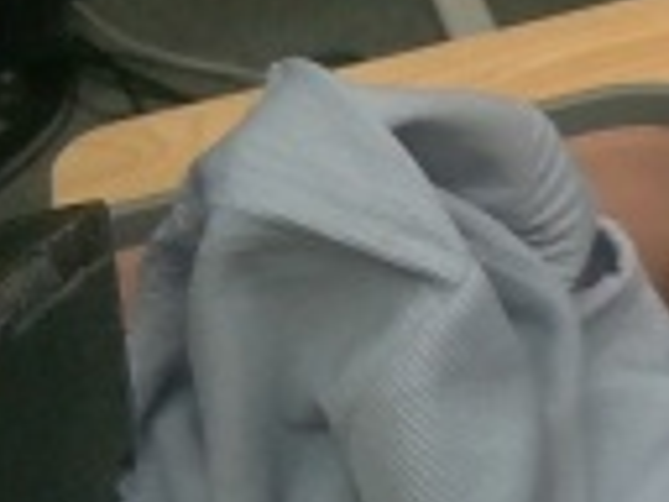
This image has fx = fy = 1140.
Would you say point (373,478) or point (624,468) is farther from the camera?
point (624,468)
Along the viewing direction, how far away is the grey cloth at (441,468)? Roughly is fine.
181 mm
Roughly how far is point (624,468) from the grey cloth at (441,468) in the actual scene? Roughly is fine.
86 mm
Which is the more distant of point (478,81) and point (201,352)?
point (478,81)
